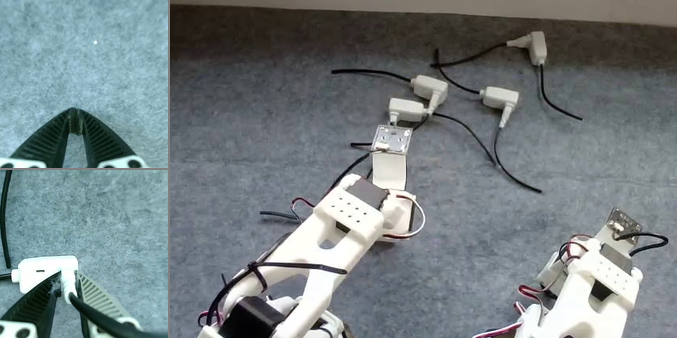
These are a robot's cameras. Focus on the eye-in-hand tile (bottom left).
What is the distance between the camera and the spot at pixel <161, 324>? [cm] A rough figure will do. 16 centimetres
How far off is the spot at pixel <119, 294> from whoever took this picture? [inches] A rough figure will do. 6 inches
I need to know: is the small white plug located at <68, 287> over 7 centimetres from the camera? yes
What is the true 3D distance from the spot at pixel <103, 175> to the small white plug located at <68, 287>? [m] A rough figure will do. 0.08 metres
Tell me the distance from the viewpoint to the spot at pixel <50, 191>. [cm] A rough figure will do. 11 centimetres
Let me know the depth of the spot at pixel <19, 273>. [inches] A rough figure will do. 5 inches
